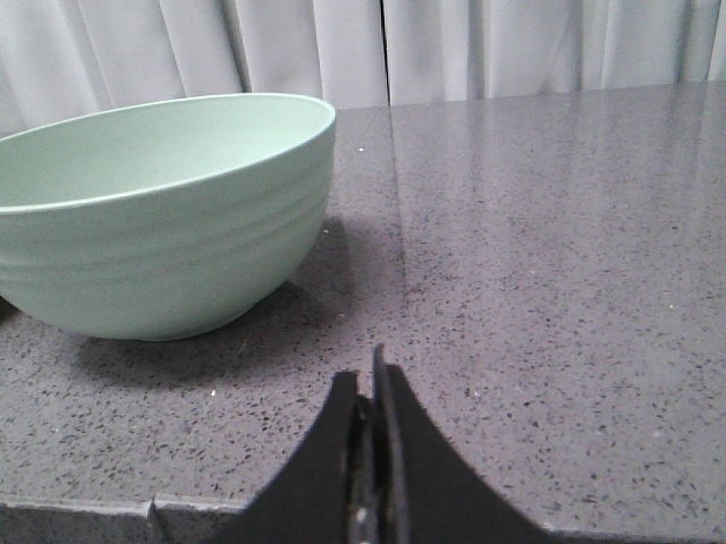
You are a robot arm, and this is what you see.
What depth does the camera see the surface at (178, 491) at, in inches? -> 8.1 inches
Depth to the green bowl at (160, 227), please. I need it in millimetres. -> 212 millimetres
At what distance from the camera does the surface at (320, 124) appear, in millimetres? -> 316 millimetres
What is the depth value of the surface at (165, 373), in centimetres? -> 26.9 centimetres
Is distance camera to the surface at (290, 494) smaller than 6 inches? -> Yes
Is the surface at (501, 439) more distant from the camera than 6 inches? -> Yes
